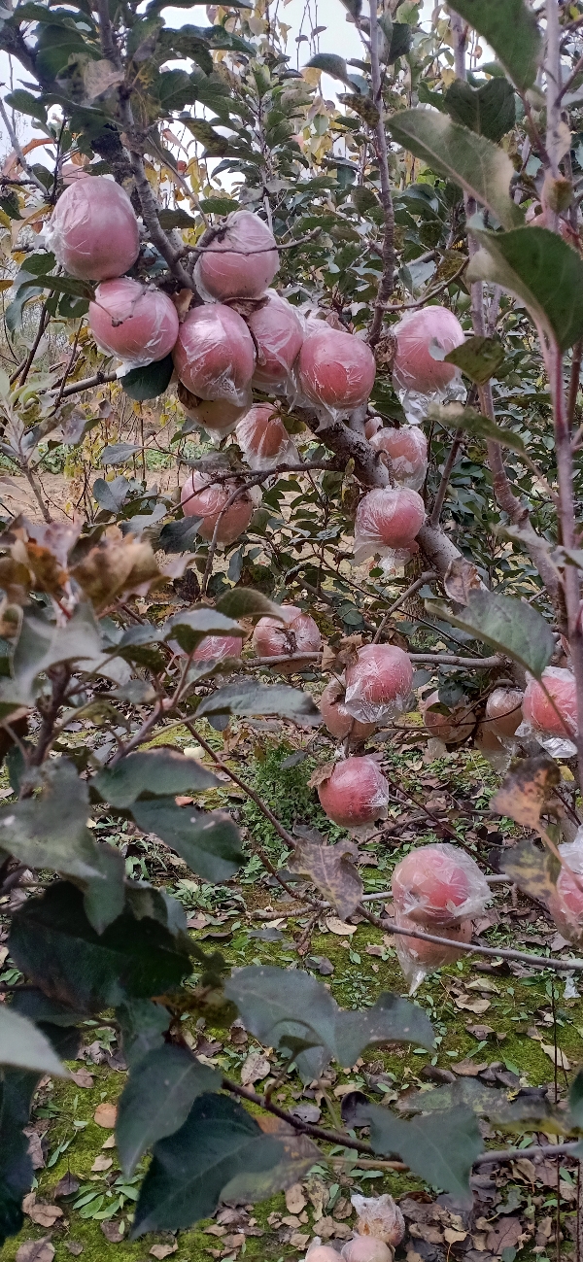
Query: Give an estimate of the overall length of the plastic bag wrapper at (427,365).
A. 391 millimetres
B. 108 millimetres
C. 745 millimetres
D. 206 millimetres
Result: B
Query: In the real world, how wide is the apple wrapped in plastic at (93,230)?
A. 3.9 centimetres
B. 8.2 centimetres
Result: B
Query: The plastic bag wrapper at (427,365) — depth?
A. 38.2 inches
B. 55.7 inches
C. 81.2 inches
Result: A
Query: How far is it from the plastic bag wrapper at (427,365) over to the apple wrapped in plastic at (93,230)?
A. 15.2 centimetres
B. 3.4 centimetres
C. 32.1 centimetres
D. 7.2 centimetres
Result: C
